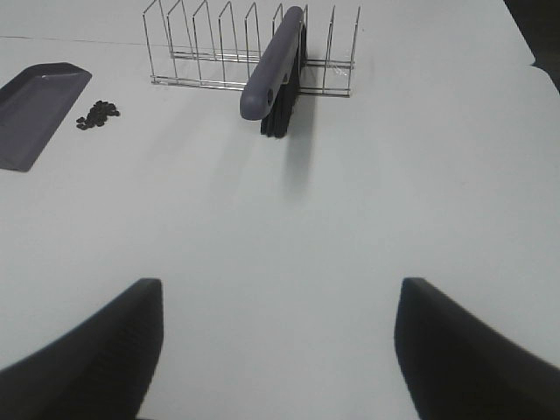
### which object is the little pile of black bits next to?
the dark dustpan

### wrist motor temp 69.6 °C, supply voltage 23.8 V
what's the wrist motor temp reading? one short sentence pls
The wrist motor temp is 69.6 °C.

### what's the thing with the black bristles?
a brush

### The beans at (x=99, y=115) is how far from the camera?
Somewhere near 60.7cm.

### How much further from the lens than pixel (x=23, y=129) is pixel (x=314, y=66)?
by 11.4cm

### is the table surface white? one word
Yes

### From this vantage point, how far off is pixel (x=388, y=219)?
Depth: 47.0cm.

